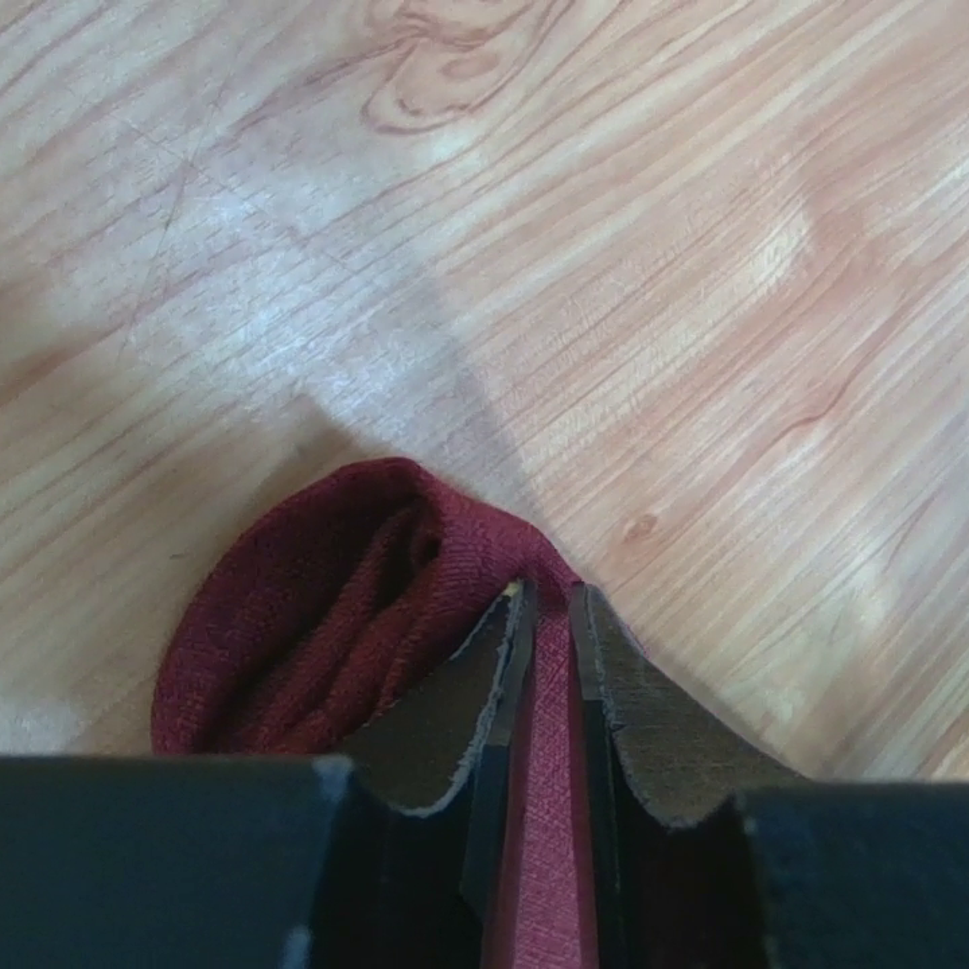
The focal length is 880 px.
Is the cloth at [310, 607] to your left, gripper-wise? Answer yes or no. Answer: yes
